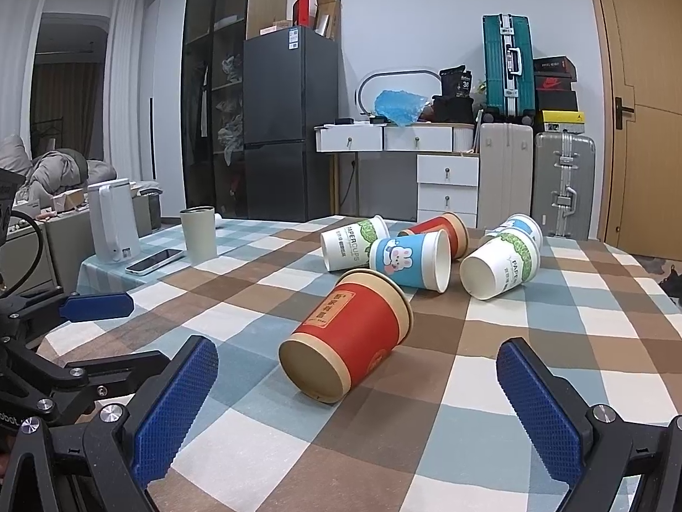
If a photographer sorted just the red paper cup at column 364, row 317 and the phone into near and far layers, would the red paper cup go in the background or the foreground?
the foreground
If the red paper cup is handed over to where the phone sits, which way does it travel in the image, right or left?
left
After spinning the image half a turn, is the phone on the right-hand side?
yes
